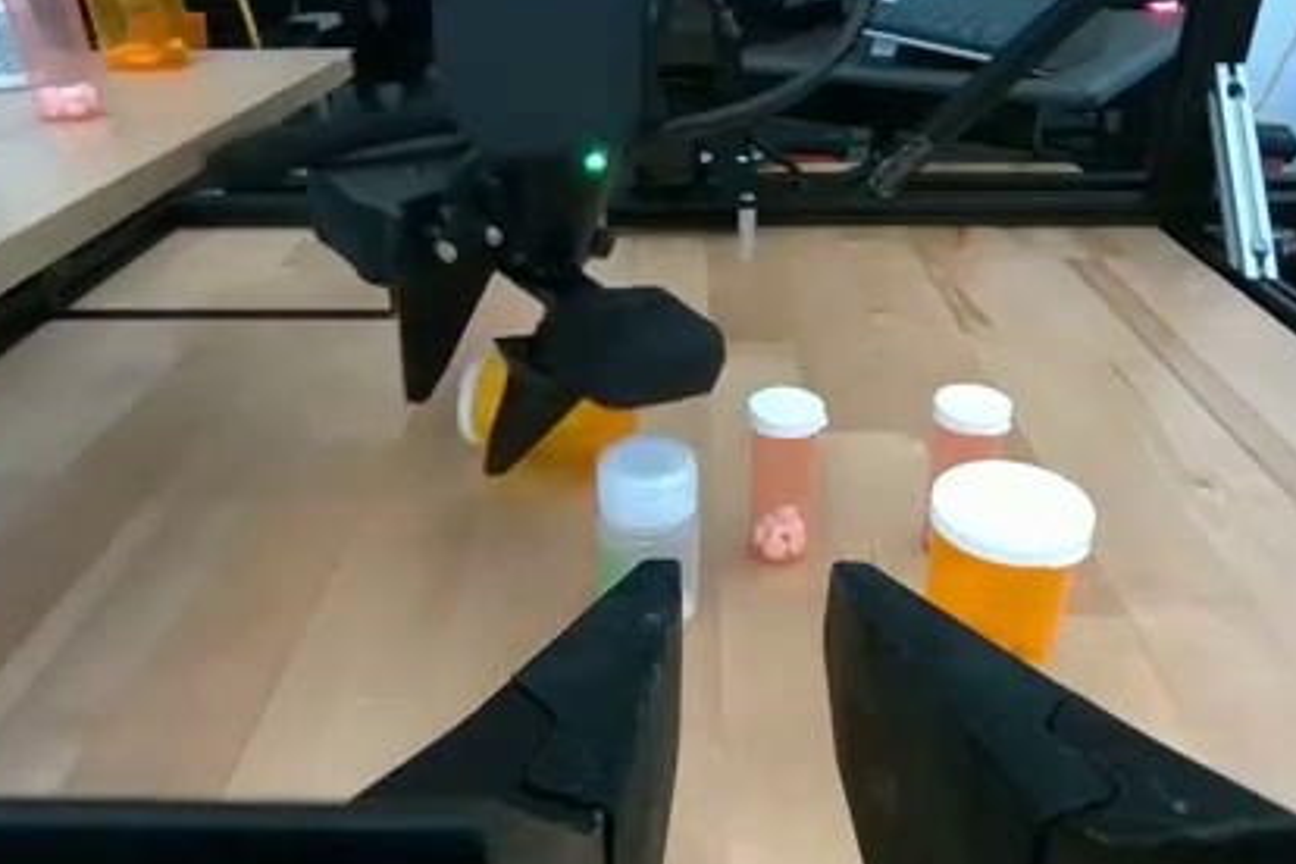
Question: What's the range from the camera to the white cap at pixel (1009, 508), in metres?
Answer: ~0.284 m.

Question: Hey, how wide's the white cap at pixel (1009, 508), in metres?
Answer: ~0.044 m.

